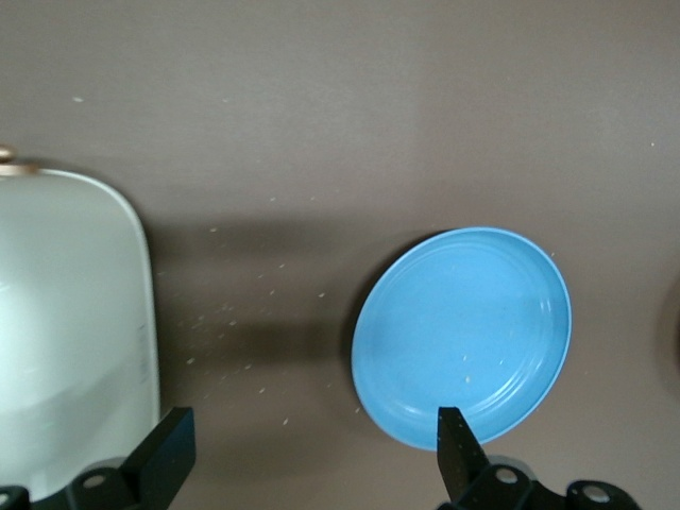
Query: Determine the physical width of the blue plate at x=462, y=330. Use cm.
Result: 20.0cm
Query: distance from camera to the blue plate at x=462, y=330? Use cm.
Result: 36.3cm
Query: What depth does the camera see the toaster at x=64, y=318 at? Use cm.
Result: 16.8cm
